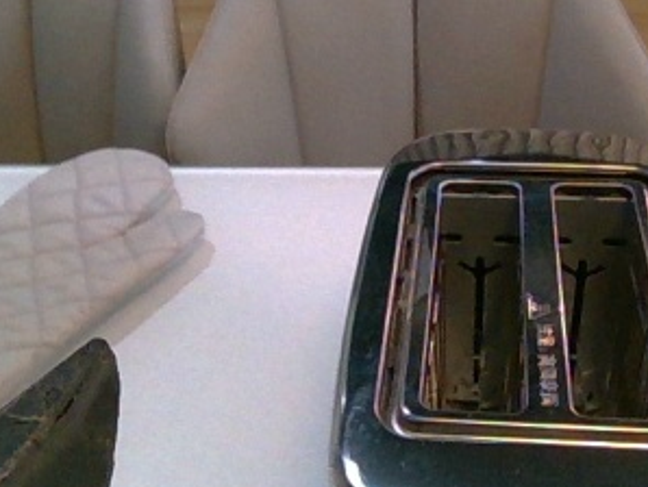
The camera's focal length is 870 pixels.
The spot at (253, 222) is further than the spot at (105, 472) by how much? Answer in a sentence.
Along the optical axis, the spot at (253, 222) lies beyond the spot at (105, 472) by 0.623m.
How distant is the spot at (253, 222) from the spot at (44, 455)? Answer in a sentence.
The actual distance between the spot at (44, 455) and the spot at (253, 222) is close to 0.641m.
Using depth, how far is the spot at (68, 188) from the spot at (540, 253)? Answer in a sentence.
Measured in 3D, the distance from the spot at (68, 188) to the spot at (540, 253) is 0.467m.
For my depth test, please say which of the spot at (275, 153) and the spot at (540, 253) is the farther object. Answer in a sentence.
Looking at the spot at (275, 153) and the spot at (540, 253), the one further back is the spot at (275, 153).
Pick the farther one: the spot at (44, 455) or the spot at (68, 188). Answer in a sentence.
Looking at the spot at (44, 455) and the spot at (68, 188), the one further back is the spot at (68, 188).
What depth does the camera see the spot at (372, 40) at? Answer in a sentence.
Measured from the camera, the spot at (372, 40) is 0.894m away.
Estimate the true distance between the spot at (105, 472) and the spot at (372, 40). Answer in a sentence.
Between the spot at (105, 472) and the spot at (372, 40), the distance is 0.831m.
